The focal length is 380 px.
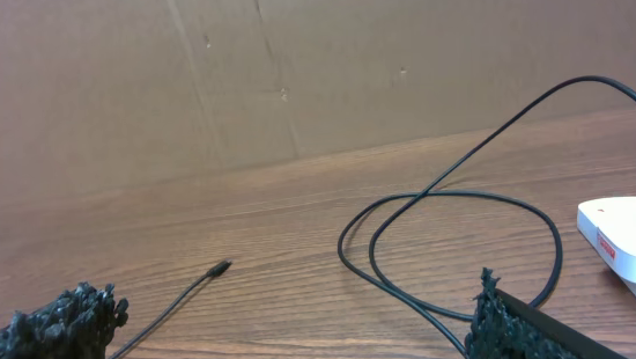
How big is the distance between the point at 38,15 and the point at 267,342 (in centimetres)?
67.3

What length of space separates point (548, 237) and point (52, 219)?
796mm

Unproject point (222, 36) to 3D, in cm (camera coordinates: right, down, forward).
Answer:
(-15.3, -22.9, 58.5)

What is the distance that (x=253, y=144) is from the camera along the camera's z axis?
0.665 meters

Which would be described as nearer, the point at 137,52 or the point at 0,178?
the point at 137,52

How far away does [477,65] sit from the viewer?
551mm

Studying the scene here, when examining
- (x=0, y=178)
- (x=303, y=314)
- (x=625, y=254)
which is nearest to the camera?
(x=625, y=254)

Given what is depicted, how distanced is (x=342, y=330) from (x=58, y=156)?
2.384 ft

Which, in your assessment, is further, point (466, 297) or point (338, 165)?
point (338, 165)

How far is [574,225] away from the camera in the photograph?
1.198 feet

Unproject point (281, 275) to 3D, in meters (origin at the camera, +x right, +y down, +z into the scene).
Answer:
(-0.039, 0.101, 0.399)

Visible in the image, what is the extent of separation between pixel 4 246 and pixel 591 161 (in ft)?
2.977

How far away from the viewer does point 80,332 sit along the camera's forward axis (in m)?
0.078

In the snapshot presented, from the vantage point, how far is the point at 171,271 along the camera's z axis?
1.481ft

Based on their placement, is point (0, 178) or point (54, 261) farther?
point (0, 178)

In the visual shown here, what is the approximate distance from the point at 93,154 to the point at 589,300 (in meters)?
0.801

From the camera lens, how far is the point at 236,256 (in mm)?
448

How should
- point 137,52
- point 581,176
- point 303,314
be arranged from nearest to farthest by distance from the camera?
point 303,314 → point 581,176 → point 137,52

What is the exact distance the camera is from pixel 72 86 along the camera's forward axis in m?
0.664

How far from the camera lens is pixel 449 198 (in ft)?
1.476

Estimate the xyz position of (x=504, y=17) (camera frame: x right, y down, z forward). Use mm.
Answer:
(254, -220, 518)

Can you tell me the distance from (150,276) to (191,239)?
0.242ft

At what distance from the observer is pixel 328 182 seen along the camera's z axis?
0.556 metres
